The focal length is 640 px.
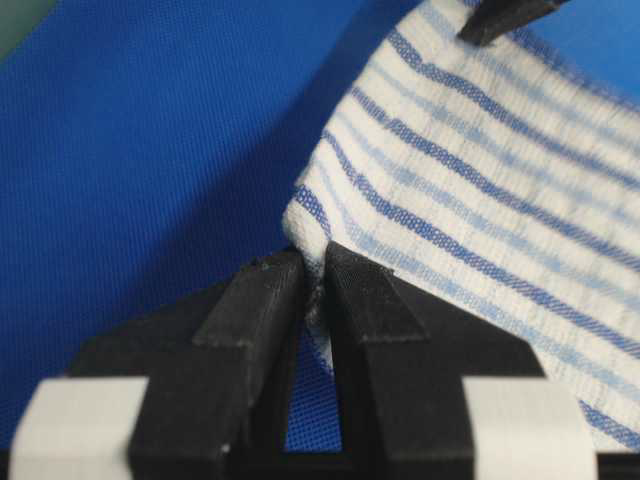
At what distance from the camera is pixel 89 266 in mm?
197

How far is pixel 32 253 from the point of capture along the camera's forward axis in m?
0.198

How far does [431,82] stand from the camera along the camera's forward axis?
0.214 m

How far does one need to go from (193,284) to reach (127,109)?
66 mm

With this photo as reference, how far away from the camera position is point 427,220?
197mm

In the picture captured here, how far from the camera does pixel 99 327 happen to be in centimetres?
19.1

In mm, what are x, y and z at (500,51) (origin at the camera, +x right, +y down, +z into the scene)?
(67, -65, 223)

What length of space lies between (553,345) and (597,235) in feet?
0.129

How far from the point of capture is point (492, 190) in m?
0.204

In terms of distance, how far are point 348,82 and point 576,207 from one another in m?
0.087

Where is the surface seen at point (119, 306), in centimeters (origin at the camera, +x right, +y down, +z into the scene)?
(-5.7, 2.1, 19.3)

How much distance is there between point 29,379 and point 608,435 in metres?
0.171

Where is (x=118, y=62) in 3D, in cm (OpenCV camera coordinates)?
(-6.6, -6.0, 22.1)

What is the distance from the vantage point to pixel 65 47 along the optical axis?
0.222 m

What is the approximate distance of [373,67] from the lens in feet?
0.658

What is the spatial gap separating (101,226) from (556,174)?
0.148 metres

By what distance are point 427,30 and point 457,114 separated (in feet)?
0.099

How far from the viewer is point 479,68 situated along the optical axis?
0.220 metres
